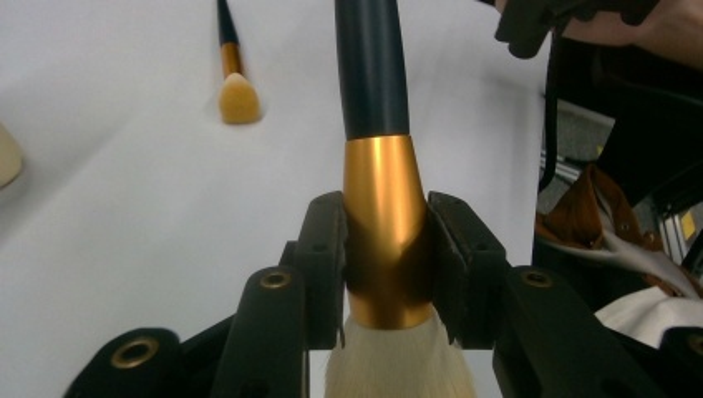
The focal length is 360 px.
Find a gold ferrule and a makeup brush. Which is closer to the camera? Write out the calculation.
Gold ferrule: pixel (388, 269), depth ≈ 7.5 cm
Makeup brush: pixel (237, 95), depth ≈ 26.2 cm
Comparison: 7.5 < 26.2
Answer: gold ferrule
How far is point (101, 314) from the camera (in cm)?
18.6
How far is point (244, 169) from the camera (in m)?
0.25
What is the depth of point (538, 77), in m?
0.39
